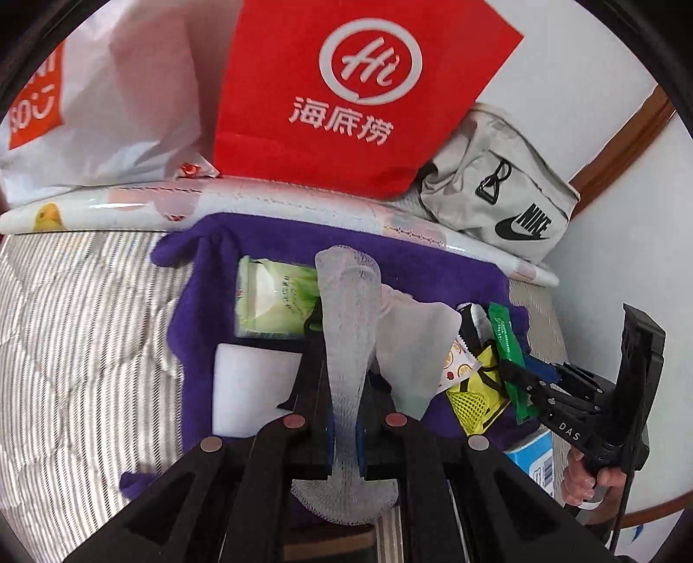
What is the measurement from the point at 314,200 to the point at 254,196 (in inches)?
2.04

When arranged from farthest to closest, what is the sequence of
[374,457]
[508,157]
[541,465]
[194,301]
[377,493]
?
1. [508,157]
2. [541,465]
3. [194,301]
4. [377,493]
5. [374,457]

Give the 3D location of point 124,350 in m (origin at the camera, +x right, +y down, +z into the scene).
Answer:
(-0.154, 0.035, 0.140)

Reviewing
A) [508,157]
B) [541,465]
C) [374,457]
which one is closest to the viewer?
[374,457]

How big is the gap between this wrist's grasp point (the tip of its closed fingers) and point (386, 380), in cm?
2.9

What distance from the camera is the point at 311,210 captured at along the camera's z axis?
0.689 feet

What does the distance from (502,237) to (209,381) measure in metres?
0.386

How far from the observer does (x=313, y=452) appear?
68 millimetres

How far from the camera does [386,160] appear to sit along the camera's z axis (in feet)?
0.823

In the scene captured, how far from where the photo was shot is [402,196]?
13.68 inches

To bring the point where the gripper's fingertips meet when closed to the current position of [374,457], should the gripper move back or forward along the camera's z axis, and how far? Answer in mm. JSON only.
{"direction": "back", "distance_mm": 63}

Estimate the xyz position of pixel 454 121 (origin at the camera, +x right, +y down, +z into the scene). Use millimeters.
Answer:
(114, -182, 207)

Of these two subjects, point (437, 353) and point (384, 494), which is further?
point (437, 353)

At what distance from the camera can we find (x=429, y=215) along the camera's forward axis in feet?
1.147

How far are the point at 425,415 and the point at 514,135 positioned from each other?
0.338m

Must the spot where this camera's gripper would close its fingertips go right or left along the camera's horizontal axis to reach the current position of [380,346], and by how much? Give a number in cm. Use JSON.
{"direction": "right", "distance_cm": 2.2}

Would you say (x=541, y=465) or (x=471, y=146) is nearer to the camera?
(x=541, y=465)

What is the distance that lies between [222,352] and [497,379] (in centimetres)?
24.5

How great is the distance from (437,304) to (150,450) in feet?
0.700

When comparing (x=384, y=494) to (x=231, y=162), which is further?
(x=231, y=162)

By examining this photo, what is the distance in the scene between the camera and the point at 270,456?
62 mm

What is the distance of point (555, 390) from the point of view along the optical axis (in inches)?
6.05

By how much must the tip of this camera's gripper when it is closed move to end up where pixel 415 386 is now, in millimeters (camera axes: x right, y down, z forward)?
(44, 17, 21)

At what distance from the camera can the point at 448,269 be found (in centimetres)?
27.0

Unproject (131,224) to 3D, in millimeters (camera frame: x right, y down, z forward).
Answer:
(-171, -62, 158)

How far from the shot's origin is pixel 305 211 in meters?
0.207

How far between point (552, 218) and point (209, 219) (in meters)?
0.468
